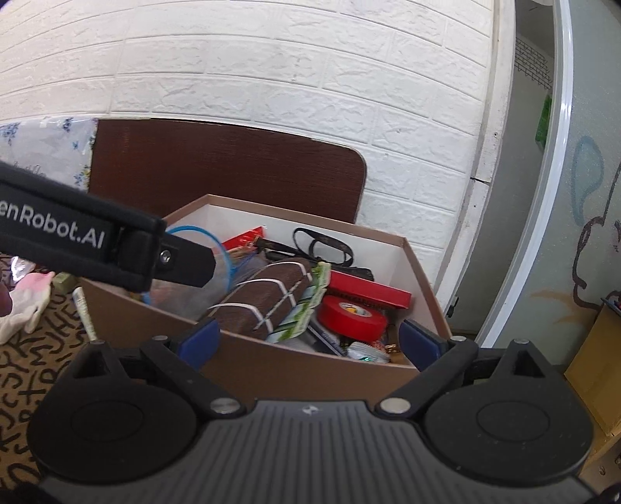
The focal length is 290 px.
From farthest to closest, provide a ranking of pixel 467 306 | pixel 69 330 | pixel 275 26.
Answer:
pixel 467 306
pixel 275 26
pixel 69 330

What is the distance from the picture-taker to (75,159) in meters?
0.40

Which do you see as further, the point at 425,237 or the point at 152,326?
the point at 425,237

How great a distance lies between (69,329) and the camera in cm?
25.1

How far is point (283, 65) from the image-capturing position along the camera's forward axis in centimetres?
40.1

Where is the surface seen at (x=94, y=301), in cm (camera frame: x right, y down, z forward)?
(-17.0, 3.9, 18.0)

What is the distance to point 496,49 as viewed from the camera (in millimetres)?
361

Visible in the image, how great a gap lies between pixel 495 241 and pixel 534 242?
113.3cm

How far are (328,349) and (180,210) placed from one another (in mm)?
242

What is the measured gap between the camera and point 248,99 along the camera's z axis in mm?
420

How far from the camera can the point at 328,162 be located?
0.41 meters

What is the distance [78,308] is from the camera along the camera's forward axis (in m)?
0.28

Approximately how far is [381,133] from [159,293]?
409mm

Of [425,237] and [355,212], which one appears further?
[425,237]

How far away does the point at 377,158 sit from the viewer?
1.505 ft

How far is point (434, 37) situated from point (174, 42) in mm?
463

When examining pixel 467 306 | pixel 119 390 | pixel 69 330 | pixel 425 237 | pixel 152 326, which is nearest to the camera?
pixel 119 390

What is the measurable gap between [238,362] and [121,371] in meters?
0.12

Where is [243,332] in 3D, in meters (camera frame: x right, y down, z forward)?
(-0.048, 0.058, 0.200)

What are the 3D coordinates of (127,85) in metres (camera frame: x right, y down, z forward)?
(-0.342, -0.311, 0.394)

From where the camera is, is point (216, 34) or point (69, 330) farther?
point (216, 34)

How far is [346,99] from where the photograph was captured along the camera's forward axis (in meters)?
0.42

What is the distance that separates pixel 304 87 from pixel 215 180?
0.680 ft
